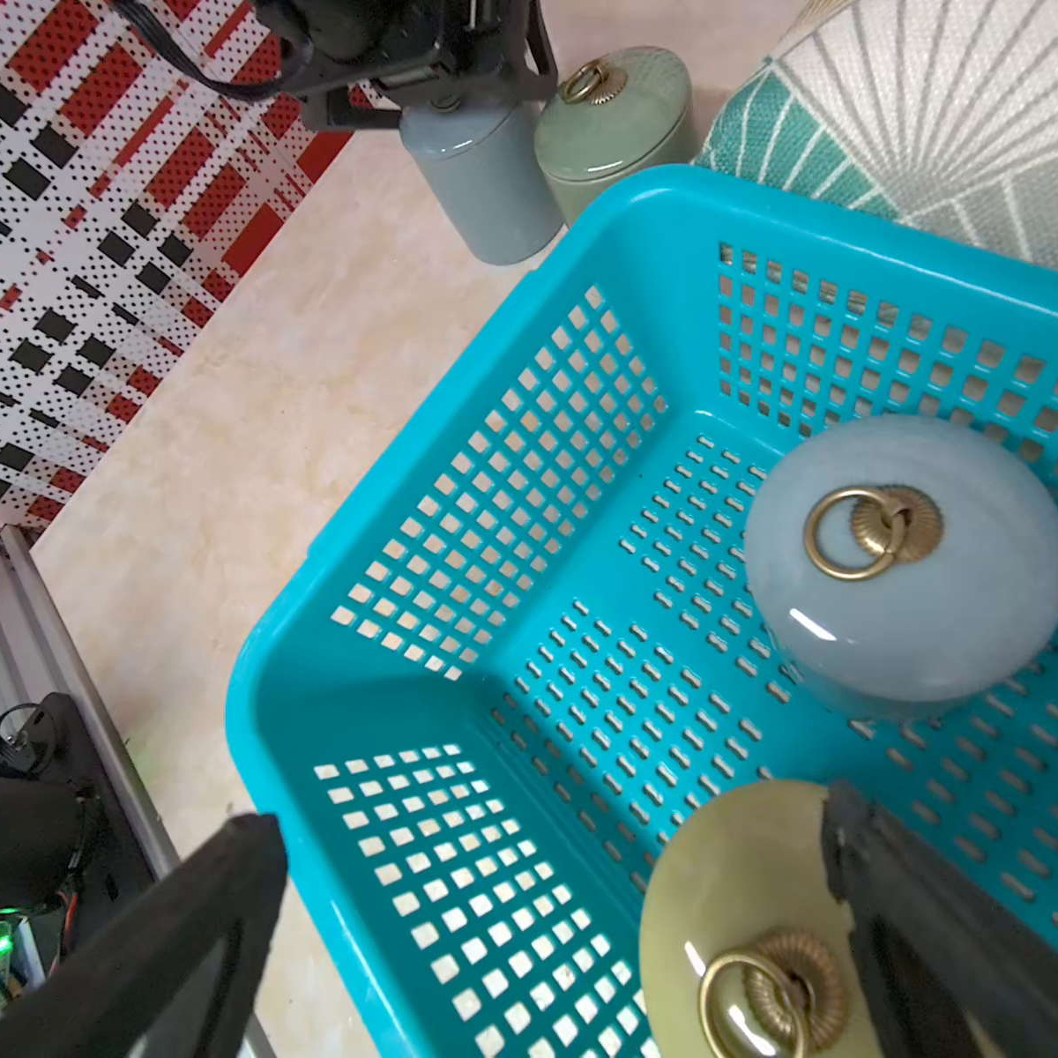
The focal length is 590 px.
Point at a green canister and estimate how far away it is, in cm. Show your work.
Pixel: (612, 130)
Edges: (539, 163), (690, 85)
Apparent size = sqrt((690 - 539)**2 + (163 - 85)**2) = 170 px
True size ~ 7.8 cm
Depth = focal length * true size / apparent size = 590 * 7.8 / 170 = 27.1 cm
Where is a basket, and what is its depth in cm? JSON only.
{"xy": [512, 681], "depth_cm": 28.9}
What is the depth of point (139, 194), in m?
0.501
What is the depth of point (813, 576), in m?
0.168
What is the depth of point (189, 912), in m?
0.075
